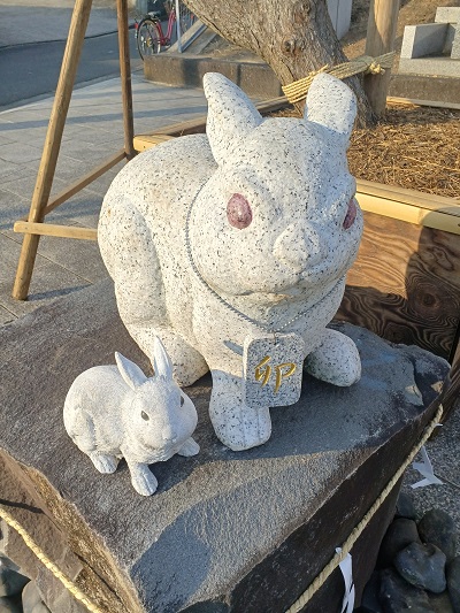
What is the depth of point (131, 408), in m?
0.51
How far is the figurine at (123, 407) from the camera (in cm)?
56.5
